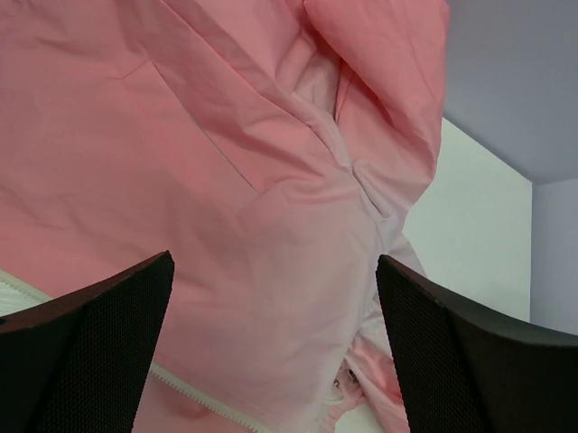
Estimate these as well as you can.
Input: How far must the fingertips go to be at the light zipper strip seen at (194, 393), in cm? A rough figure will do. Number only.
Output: 21
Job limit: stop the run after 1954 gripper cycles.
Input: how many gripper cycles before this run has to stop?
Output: The run has to stop after 1954 gripper cycles.
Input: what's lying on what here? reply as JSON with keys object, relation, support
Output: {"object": "pink fabric", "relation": "on", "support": "white surface"}
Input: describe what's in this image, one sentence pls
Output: A crumpled salmon-pink piece of fabric with a pale strip along it lies on a white surface, with two dark gripper fingers in the foreground and grey at the right edge.
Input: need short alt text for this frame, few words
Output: Gripper over crumpled pink fabric
